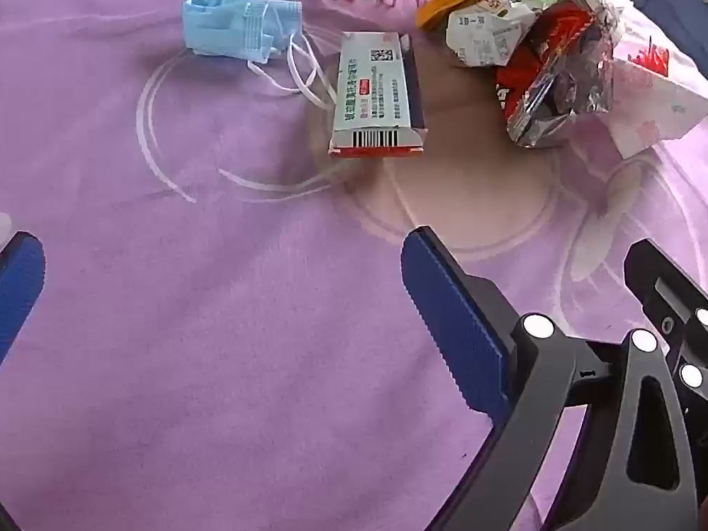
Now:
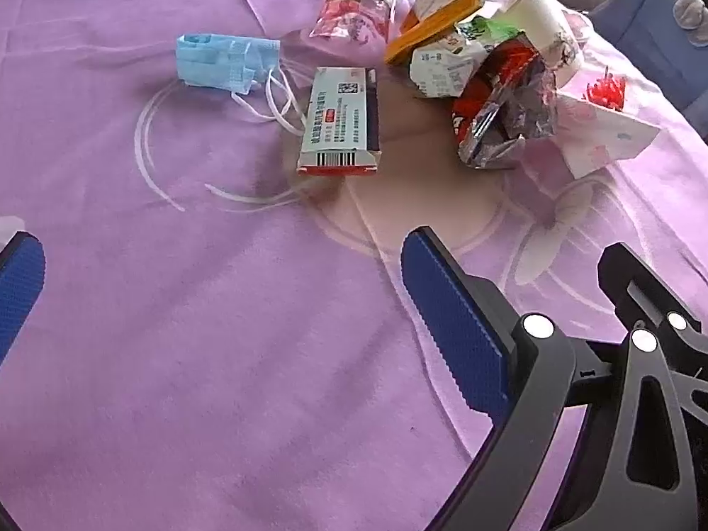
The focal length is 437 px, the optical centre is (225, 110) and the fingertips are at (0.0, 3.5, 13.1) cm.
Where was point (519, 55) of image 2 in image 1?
[572, 19]
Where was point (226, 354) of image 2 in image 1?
[245, 373]
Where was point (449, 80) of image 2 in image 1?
[494, 46]
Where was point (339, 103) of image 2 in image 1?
[373, 72]
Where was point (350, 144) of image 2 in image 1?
[391, 120]
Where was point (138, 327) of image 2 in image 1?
[142, 343]
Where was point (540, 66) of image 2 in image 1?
[596, 32]
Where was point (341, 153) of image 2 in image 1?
[380, 131]
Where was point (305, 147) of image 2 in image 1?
[338, 125]
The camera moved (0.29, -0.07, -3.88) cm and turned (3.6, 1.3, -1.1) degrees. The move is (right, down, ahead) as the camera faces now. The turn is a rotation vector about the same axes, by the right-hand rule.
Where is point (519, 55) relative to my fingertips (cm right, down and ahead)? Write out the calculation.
Match in image 1: (572, 19)
Lens distortion: too large to triangulate
Estimated depth: about 22.3 cm
Right of the camera: about 18.1 cm
Down from the camera: about -3.4 cm
From the fingertips = (right, down, depth) - fingertips = (18.1, -3.4, 22.3) - (0.0, 3.5, 13.1) = (18.1, -6.9, 9.2) cm
Between the fingers? no
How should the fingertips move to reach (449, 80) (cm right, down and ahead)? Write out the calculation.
Match in image 1: (494, 46)
Lens distortion: too large to triangulate
Estimated depth: about 26.5 cm
Right of the camera: about 15.0 cm
Down from the camera: about -2.0 cm
From the fingertips = (right, down, depth) - fingertips = (15.0, -2.0, 26.5) - (0.0, 3.5, 13.1) = (15.0, -5.5, 13.4) cm
Between the fingers? no
